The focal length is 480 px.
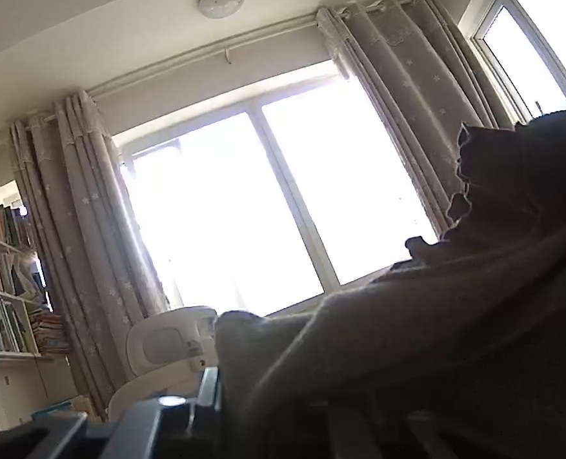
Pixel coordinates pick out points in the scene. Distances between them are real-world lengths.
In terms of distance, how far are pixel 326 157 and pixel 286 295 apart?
2.641 ft

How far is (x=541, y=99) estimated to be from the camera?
252.6cm

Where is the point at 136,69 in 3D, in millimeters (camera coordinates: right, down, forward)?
(-815, -923, 2558)

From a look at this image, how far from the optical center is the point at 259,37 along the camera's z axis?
106.50 inches

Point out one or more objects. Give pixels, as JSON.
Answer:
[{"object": "dark garment", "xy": [536, 315]}]

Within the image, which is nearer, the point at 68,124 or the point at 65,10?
the point at 65,10

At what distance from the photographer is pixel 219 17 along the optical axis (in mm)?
2367

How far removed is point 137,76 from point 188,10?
52.5 centimetres

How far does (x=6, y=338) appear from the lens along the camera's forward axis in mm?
1630

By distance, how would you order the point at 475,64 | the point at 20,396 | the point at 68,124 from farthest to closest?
the point at 475,64, the point at 68,124, the point at 20,396

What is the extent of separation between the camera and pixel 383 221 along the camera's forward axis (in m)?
2.62

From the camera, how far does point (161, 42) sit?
2428mm

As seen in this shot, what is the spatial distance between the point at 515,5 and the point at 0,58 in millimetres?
2819

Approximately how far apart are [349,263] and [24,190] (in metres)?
1.78

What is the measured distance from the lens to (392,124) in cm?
247.0

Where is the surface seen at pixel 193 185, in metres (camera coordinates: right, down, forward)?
(-0.486, -0.244, 2.599)

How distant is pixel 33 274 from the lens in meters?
2.12

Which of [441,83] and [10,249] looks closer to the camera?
[10,249]
